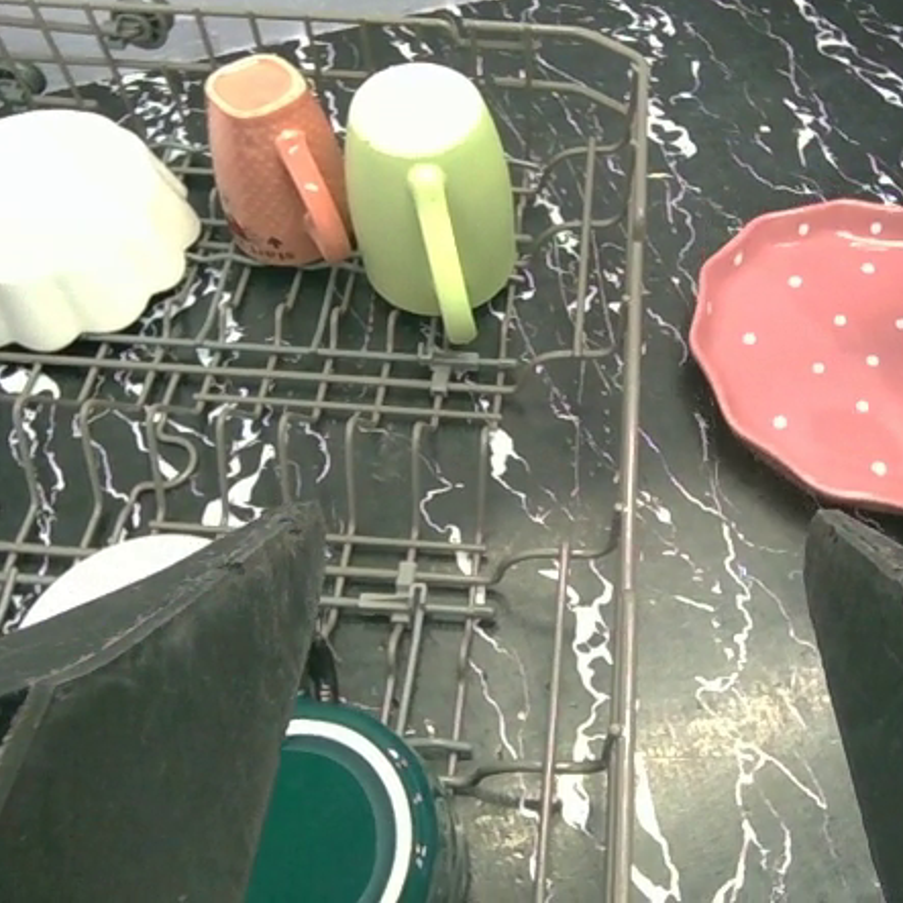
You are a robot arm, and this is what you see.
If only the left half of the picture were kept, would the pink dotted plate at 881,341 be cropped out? yes
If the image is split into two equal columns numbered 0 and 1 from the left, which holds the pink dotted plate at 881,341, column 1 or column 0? column 1
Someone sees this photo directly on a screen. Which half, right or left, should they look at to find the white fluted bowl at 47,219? left
